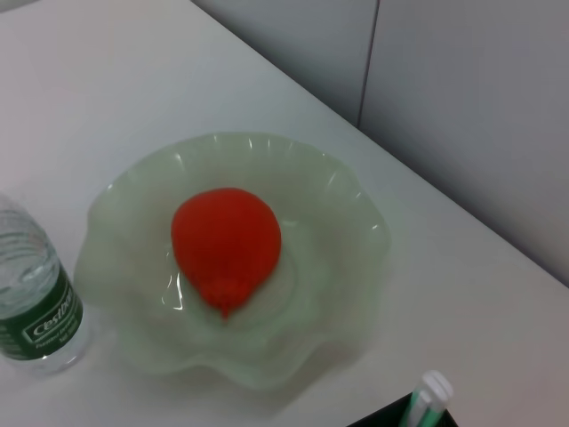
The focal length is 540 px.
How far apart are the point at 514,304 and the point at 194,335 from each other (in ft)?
0.799

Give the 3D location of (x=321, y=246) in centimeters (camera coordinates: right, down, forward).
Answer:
(2.5, 2.6, 43.3)

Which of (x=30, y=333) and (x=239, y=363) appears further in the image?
(x=239, y=363)

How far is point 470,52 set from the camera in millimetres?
424

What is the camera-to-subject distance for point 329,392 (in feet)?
1.216

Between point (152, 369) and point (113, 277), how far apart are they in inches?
2.76

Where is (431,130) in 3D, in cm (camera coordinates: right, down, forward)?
(12.9, -7.8, 49.6)

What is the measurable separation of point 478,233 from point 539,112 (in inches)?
4.36

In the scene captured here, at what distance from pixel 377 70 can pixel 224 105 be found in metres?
0.161

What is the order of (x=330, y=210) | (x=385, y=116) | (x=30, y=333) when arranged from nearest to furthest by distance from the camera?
(x=30, y=333)
(x=330, y=210)
(x=385, y=116)

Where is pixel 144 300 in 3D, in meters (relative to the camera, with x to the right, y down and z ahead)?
(-0.105, 0.062, 0.389)

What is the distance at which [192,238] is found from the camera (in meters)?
0.381

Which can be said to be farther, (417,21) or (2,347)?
(417,21)

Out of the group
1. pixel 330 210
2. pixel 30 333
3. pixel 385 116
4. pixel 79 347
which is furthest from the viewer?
pixel 385 116

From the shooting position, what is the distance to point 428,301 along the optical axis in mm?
417

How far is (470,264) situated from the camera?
0.439 metres

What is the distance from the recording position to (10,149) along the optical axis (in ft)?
1.686

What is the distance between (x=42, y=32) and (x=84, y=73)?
0.338 ft

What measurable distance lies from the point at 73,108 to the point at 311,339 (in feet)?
1.152

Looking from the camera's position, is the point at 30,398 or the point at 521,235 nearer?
the point at 30,398

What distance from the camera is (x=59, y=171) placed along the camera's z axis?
49.7 cm

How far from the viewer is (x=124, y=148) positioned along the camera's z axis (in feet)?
1.698

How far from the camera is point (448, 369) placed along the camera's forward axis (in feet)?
1.254
